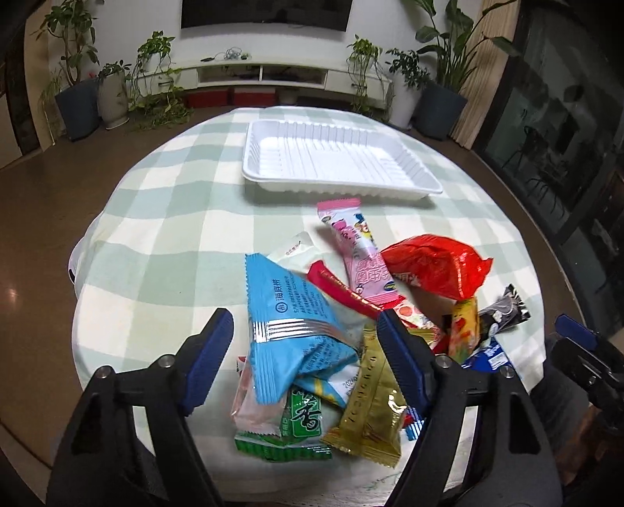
How far is the light blue packet located at <293, 332> from the TV cabinet located at <273, 74>?
A) 3.218 m
B) 1.371 m
C) 2.101 m
C
Compute the depth of the TV cabinet located at <273, 74> in camera coordinates.
A) 1.583 m
B) 0.962 m
C) 0.584 m
D) 0.355 m
A
how far away is the empty white tray located at <339, 164> from the camera in this shot
A) 0.672 m
B) 0.353 m
B
Please give distance of the gold packet located at <371, 406> from the pink stick located at <359, 257>.
A) 0.062 m
B) 0.593 m
C) 0.131 m
D) 0.279 m
C
what is distance of the light blue packet located at <293, 332> to the camera
A) 0.050 m
B) 0.108 m
B
Please estimate how far the red bag located at <433, 265> lies from the empty white tray located at <339, 164>.
A) 0.056 m
B) 0.028 m
C) 0.113 m
D) 0.227 m
D
Does the surface at <194, 145> appear deeper in the image than the red bag located at <433, 265>?
A) No
B) Yes
B
